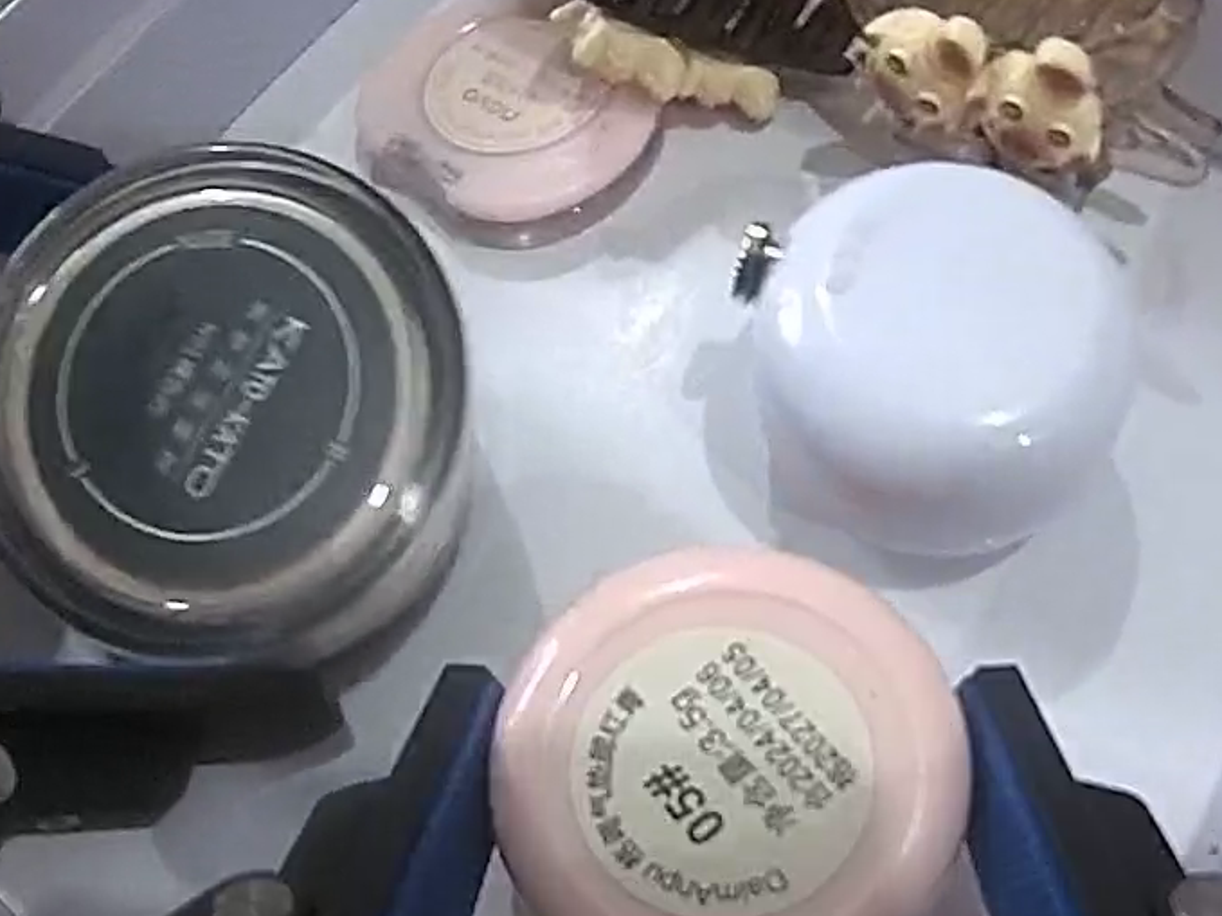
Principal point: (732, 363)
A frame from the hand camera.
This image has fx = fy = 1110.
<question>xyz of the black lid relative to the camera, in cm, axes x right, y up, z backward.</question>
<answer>(-5.9, -0.1, -11.9)</answer>
